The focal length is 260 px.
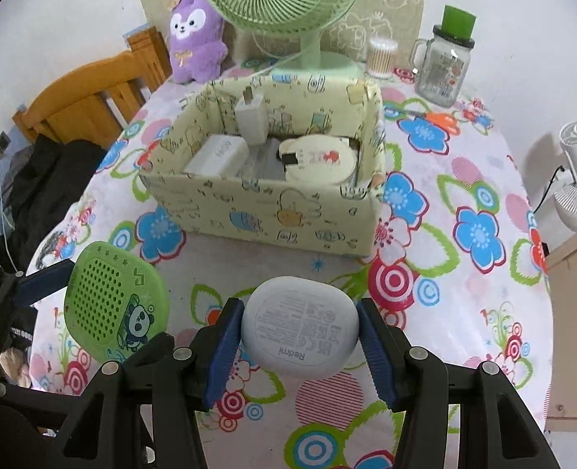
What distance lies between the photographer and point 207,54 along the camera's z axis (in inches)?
15.06

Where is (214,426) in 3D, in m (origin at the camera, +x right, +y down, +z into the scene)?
(-0.069, 0.172, 0.175)

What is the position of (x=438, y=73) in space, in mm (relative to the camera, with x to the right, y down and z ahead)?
(239, -264, 300)

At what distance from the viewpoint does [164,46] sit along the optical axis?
43.4cm

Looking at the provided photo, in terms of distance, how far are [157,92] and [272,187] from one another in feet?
1.625

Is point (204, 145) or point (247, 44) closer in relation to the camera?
point (204, 145)

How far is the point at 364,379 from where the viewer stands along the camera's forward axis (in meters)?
0.186

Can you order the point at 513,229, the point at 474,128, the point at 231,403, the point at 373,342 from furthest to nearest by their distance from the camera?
the point at 474,128
the point at 513,229
the point at 231,403
the point at 373,342

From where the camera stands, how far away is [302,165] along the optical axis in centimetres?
24.6

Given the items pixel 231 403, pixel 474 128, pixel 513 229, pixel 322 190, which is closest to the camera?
pixel 322 190

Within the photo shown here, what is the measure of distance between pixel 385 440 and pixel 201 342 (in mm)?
195

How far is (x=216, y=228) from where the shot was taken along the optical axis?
0.238 meters

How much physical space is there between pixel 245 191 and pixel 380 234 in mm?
148

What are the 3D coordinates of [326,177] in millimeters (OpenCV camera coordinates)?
(36, -54, 238)

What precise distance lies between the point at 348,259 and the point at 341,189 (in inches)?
4.00

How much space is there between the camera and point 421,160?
29.1cm

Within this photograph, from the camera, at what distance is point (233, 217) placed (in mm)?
207

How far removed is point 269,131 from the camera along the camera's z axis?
0.973 ft

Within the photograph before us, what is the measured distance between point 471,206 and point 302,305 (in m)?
0.272

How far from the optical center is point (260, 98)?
0.800 feet

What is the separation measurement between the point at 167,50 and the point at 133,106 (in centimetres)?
21.2

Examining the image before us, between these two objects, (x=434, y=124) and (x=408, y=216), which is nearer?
(x=408, y=216)

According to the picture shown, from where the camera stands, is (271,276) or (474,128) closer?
(271,276)
